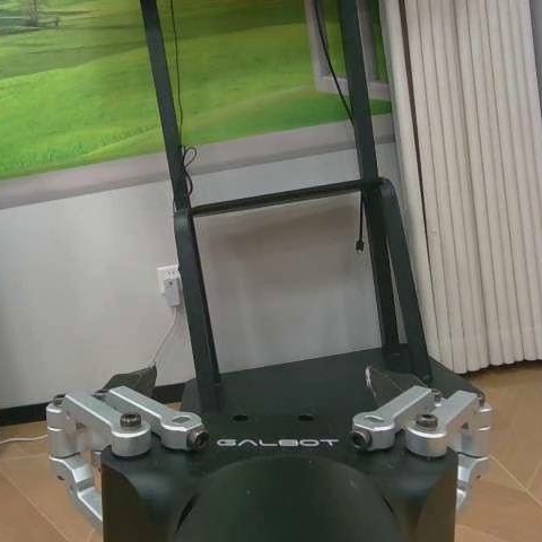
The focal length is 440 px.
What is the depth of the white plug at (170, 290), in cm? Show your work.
Real size: about 12.2 cm
Edge pixels: (167, 267), (173, 306)
Apparent size = sqrt((173 - 167)^2 + (306 - 267)^2) = 39 px
Depth = focal length * real size / apparent size = 440 * 12.2 / 39 = 137.6 cm
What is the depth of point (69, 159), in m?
1.33
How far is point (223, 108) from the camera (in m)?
1.30
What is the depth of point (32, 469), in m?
1.13
